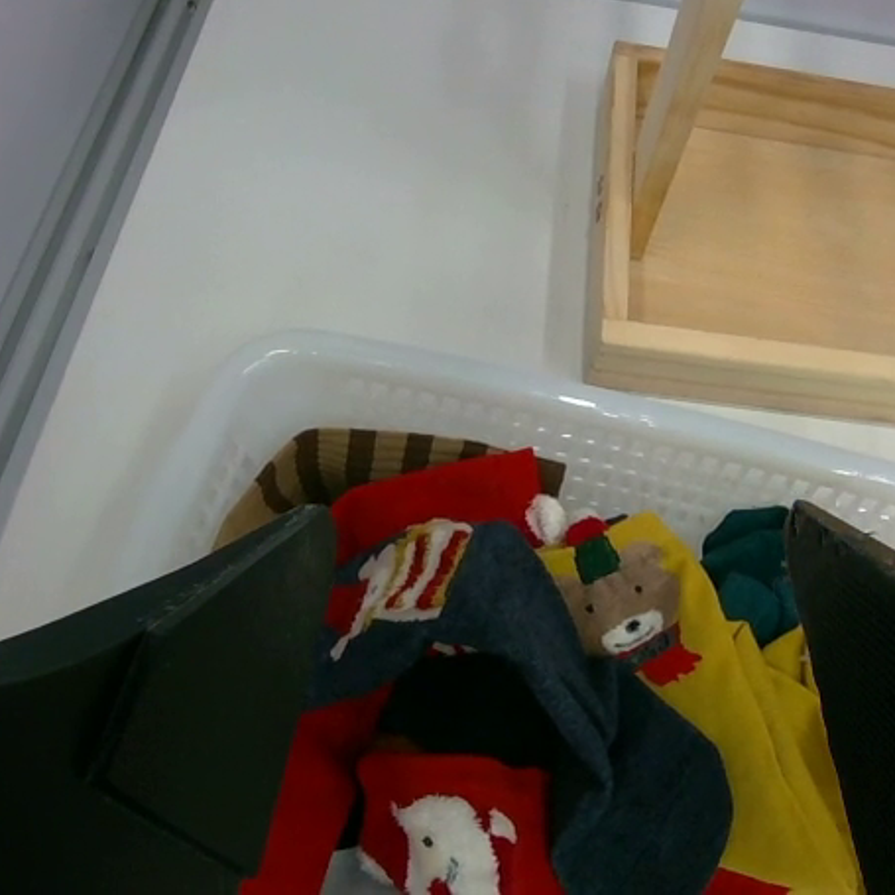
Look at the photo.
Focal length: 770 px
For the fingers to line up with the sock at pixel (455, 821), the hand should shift 3 cm to the left.
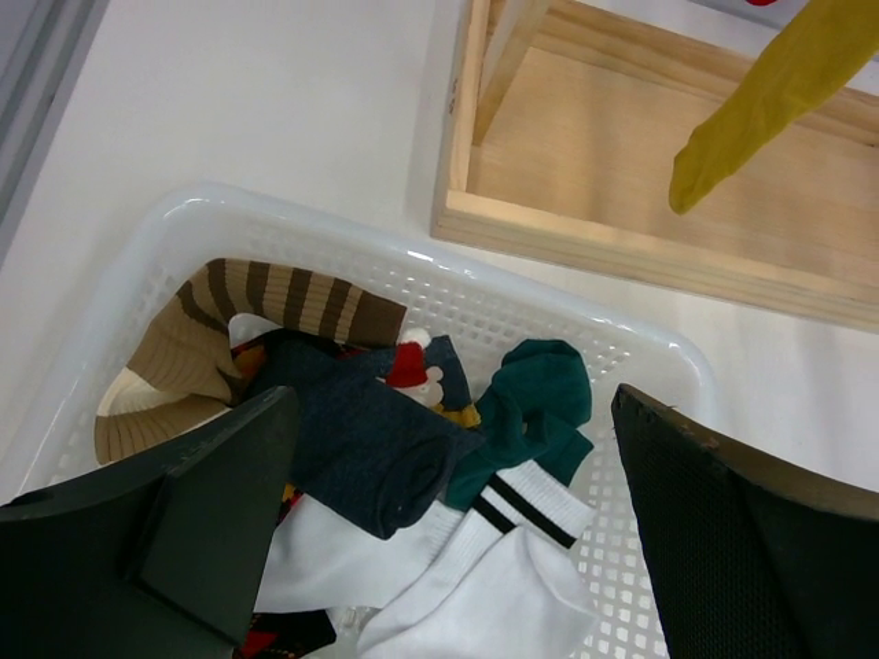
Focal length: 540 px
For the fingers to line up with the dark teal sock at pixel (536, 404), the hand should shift 6 cm to the right.
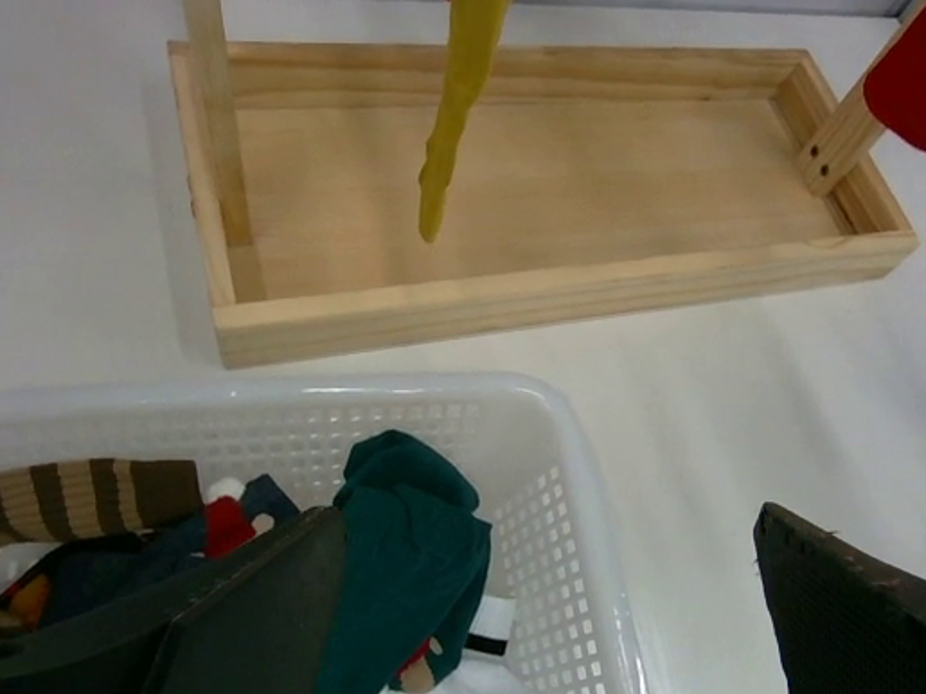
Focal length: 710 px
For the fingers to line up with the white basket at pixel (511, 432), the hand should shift 2 cm to the left.
